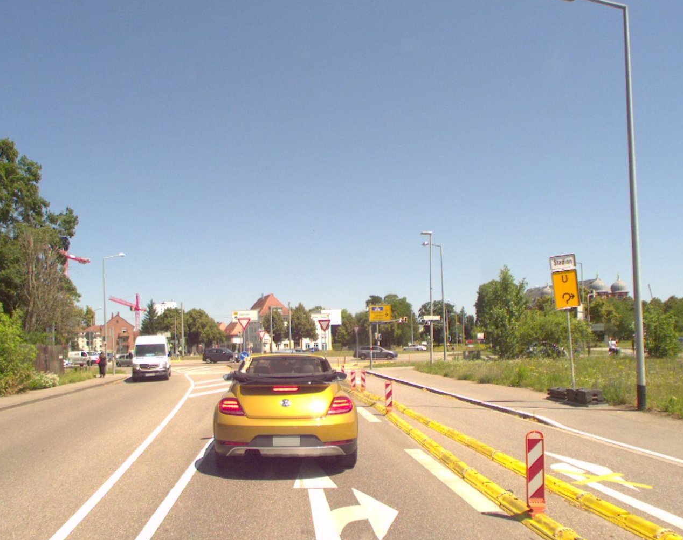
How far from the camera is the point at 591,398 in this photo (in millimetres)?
12215

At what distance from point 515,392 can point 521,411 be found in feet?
14.0

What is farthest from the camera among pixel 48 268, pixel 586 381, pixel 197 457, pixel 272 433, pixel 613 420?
pixel 48 268

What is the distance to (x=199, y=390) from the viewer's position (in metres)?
19.3

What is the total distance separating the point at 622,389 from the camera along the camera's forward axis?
1221cm

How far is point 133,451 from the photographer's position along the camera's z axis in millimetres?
7449

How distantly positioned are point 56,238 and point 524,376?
27502mm

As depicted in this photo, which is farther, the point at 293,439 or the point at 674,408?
the point at 674,408

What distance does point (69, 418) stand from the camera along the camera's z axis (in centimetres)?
1184

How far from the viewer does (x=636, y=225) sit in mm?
11755

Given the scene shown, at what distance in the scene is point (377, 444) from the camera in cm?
793

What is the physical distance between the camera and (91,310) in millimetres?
44276

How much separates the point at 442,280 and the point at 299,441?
3988 cm

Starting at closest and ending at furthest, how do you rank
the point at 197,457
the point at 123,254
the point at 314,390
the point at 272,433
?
1. the point at 272,433
2. the point at 314,390
3. the point at 197,457
4. the point at 123,254

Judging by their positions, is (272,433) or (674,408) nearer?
(272,433)

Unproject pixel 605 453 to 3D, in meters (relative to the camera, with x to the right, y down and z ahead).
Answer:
(3.58, 2.52, 7.40)

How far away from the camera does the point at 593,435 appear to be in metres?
8.98

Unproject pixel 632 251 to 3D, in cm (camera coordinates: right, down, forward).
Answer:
(586, -30, 1166)

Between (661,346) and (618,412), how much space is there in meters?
29.5

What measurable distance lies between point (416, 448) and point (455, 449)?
1.81 feet

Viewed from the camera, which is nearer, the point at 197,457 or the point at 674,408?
the point at 197,457

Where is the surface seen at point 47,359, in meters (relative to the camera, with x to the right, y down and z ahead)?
(-14.94, 4.37, 24.55)

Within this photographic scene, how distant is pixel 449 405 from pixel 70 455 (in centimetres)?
934
